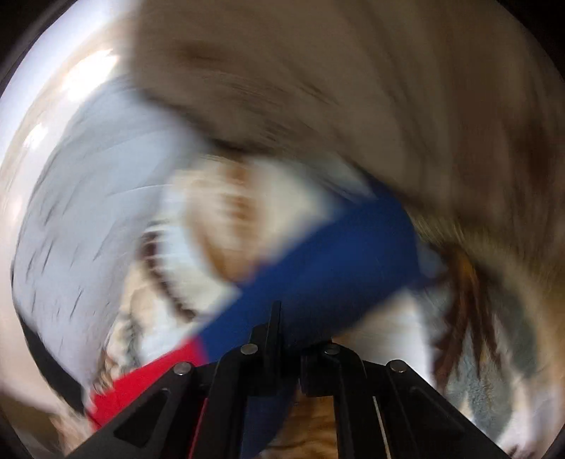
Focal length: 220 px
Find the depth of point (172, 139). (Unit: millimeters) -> 258 mm.
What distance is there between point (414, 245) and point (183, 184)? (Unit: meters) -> 0.240 m.
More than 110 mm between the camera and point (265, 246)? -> Yes.
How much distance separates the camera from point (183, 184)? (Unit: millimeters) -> 229 mm.
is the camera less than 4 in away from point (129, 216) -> No.
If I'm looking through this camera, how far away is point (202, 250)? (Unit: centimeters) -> 19.6 cm.
